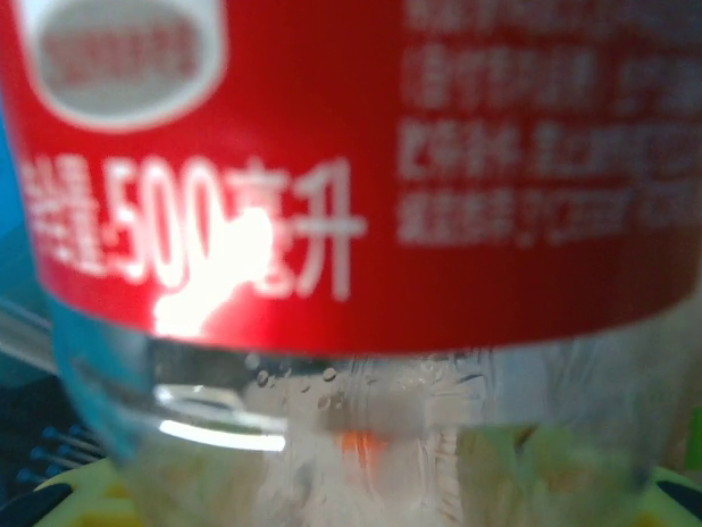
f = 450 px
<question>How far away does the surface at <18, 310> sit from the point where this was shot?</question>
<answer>71.8 cm</answer>
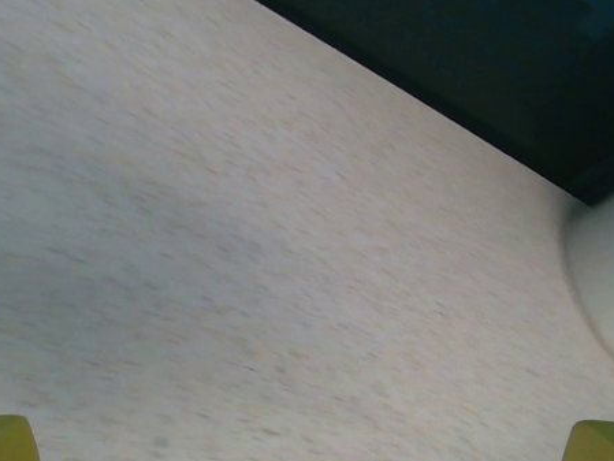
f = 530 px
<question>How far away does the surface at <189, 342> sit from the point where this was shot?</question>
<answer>29.2 cm</answer>
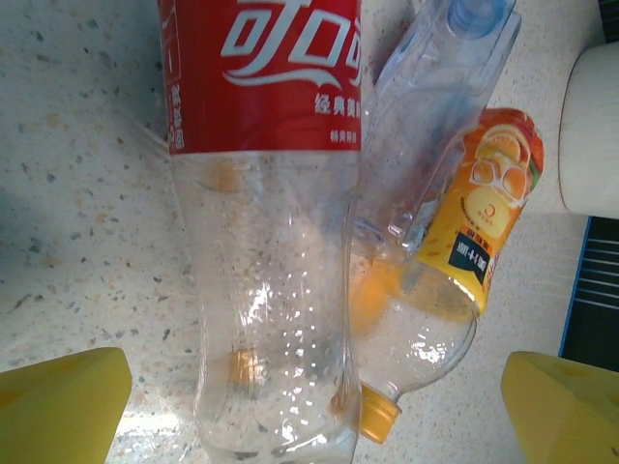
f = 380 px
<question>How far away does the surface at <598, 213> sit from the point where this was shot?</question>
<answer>48.4 cm</answer>
